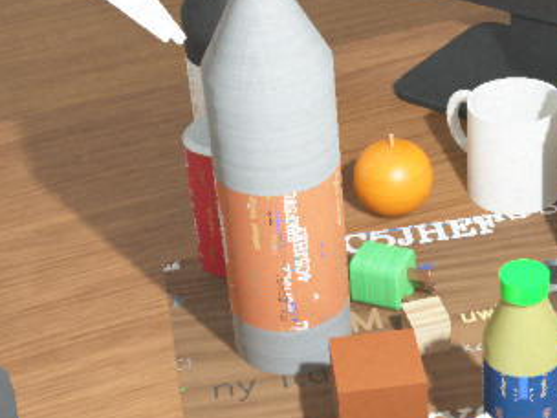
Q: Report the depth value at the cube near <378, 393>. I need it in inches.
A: About 38.2 inches
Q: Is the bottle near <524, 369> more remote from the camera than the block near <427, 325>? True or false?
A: False
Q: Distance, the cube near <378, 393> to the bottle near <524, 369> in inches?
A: About 4.2 inches
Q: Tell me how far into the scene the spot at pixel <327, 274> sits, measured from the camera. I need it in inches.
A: About 41.1 inches
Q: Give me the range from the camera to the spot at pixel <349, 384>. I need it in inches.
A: About 38.4 inches
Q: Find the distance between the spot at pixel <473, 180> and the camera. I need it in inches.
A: About 48.8 inches
